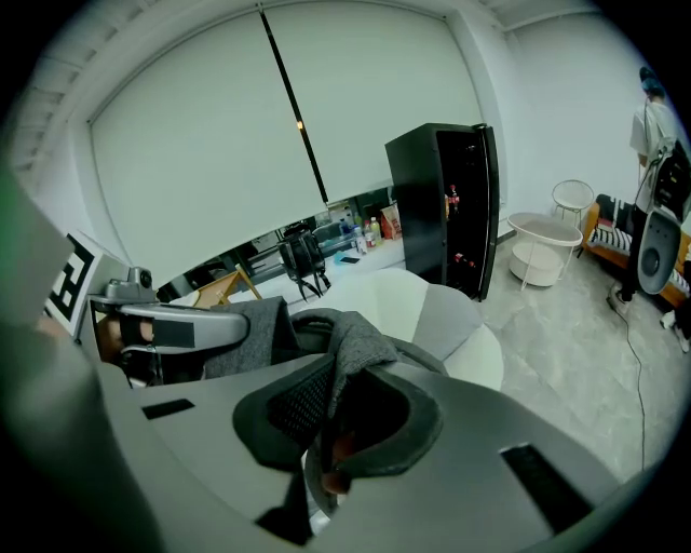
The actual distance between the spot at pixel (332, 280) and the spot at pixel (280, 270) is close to 47.6 cm.
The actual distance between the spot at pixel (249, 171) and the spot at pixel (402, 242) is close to 113.7 cm.
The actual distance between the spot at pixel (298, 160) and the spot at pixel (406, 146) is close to 64.1 cm.
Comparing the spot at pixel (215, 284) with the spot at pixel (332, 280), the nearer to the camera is the spot at pixel (215, 284).
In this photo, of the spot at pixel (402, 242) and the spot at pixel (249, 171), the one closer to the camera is the spot at pixel (249, 171).
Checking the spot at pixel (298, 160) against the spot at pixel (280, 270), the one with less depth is the spot at pixel (298, 160).
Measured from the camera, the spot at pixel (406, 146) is 60.5 cm away.
